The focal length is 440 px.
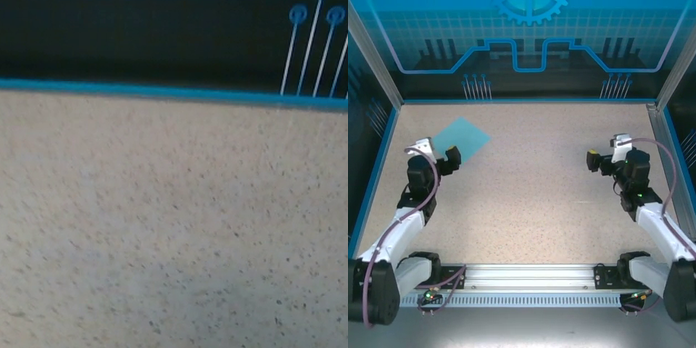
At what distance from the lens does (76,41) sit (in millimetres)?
515

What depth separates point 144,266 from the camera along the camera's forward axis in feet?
1.109

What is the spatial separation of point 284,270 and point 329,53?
270 millimetres

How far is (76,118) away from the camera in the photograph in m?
0.481

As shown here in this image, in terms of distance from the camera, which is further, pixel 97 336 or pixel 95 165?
pixel 95 165

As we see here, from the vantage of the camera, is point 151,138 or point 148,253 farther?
point 151,138

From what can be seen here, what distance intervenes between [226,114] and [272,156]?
0.078 m

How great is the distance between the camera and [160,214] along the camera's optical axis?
379 mm

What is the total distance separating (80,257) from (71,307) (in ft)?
0.148

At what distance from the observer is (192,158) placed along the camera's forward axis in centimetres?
43.3

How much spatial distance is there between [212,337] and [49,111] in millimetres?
315

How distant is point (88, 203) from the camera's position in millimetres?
386

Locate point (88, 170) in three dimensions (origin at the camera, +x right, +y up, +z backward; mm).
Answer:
(-83, 3, -418)

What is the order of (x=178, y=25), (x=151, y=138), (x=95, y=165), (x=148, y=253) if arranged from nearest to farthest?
(x=148, y=253)
(x=95, y=165)
(x=151, y=138)
(x=178, y=25)

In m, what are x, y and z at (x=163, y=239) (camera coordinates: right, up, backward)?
(-0.009, -0.054, -0.358)

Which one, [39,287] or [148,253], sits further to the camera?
[148,253]

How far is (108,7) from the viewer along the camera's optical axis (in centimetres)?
48.3

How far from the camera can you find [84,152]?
43.7 centimetres

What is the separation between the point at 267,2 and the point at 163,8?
4.24 inches

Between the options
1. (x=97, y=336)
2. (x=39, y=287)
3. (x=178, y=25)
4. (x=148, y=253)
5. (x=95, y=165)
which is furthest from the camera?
(x=178, y=25)

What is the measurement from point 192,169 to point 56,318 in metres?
0.189

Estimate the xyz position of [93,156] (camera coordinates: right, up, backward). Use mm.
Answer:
(-82, 18, -434)

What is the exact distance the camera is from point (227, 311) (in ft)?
1.022
